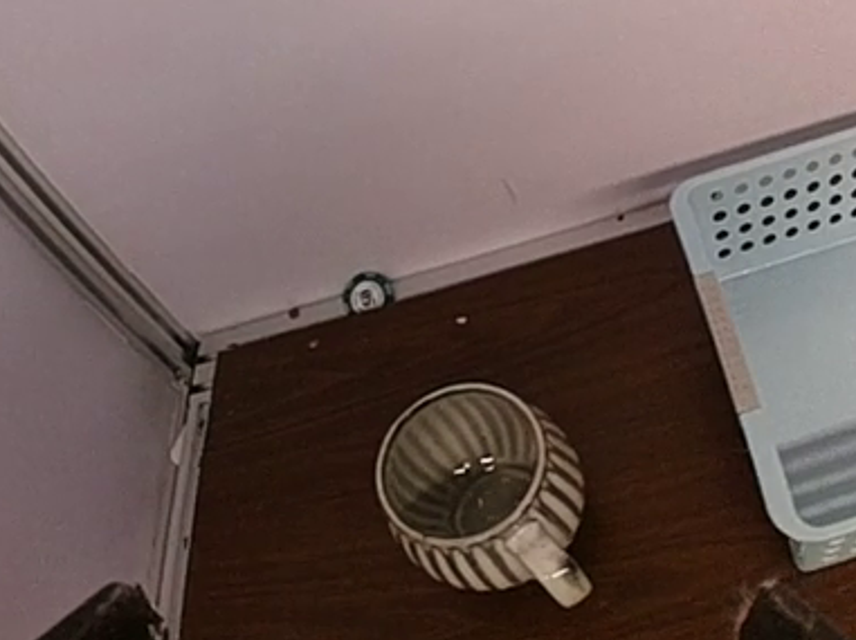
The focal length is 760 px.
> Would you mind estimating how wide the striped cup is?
9.7 centimetres
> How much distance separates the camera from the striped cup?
38.3 centimetres
